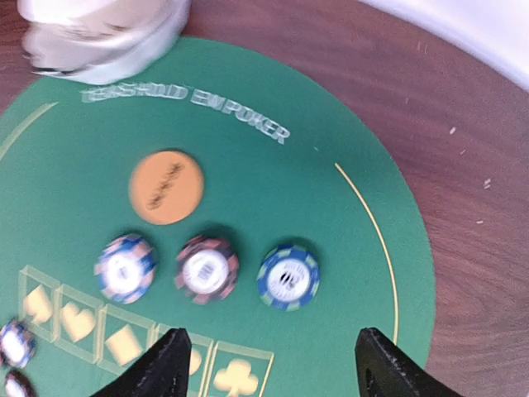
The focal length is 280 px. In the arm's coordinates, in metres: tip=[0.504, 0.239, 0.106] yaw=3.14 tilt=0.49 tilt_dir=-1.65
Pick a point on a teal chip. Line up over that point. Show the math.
Teal chip: at (288, 277)
Where the gripper would land: (267, 291)
Error right in the picture ~ 0.014 m
Error up in the picture ~ 0.009 m
Picture right, in the arm's axes = (cos(yaw), sin(yaw)) = (cos(3.14), sin(3.14)) = (-1.000, 0.002)
Picture up, in the arm's axes = (-sin(yaw), cos(yaw)) = (-0.002, -1.000)
Move = error right * picture right + error up * picture up = 0.014 * (-1.000, 0.002) + 0.009 * (-0.002, -1.000) = (-0.014, -0.009) m
Goal = tip + move = (0.504, 0.239) + (-0.014, -0.009) = (0.490, 0.230) m
Distance to move = sqrt((-0.014)**2 + (-0.009)**2) = 0.017 m
Lined up already (within 0.02 m)? 0.017 < 0.02, so yes
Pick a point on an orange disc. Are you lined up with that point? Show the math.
Orange disc: at (165, 187)
Where the gripper would land: (267, 291)
Error right in the picture ~ -0.066 m
Error up in the picture ~ 0.068 m
Picture right, in the arm's axes = (cos(yaw), sin(yaw)) = (cos(3.14), sin(3.14)) = (-1.000, 0.002)
Picture up, in the arm's axes = (-sin(yaw), cos(yaw)) = (-0.002, -1.000)
Move = error right * picture right + error up * picture up = -0.066 * (-1.000, 0.002) + 0.068 * (-0.002, -1.000) = (0.066, -0.068) m
Goal = tip + move = (0.504, 0.239) + (0.066, -0.068) = (0.570, 0.171) m
Distance to move = sqrt(0.066**2 + (-0.068)**2) = 0.095 m
Lined up (within 0.02 m)? 0.095 >= 0.02, so no
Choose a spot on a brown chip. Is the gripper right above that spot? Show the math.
Brown chip: at (206, 271)
Where the gripper would land: (267, 291)
Error right in the picture ~ -0.038 m
Error up in the picture ~ 0.014 m
Picture right, in the arm's axes = (cos(yaw), sin(yaw)) = (cos(3.14), sin(3.14)) = (-1.000, 0.002)
Picture up, in the arm's axes = (-sin(yaw), cos(yaw)) = (-0.002, -1.000)
Move = error right * picture right + error up * picture up = -0.038 * (-1.000, 0.002) + 0.014 * (-0.002, -1.000) = (0.038, -0.014) m
Goal = tip + move = (0.504, 0.239) + (0.038, -0.014) = (0.542, 0.225) m
Distance to move = sqrt(0.038**2 + (-0.014)**2) = 0.040 m
Lined up (within 0.02 m)? 0.040 >= 0.02, so no
